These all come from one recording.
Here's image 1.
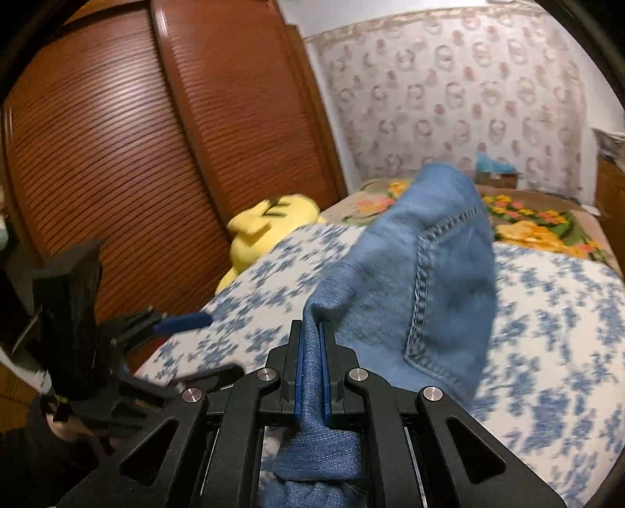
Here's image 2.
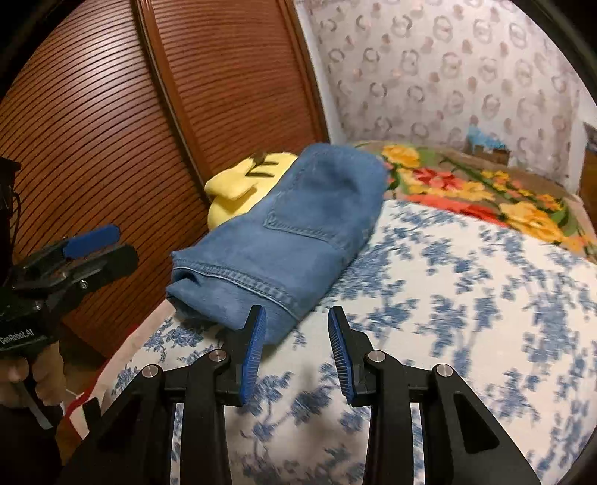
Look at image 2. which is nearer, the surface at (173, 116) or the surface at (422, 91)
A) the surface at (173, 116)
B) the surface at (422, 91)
A
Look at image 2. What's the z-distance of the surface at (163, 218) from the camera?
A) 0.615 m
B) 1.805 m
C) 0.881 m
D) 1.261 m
A
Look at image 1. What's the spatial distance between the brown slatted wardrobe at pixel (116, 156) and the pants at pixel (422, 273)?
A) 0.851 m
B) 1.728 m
A
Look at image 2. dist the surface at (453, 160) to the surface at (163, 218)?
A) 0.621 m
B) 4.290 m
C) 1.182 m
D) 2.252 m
C
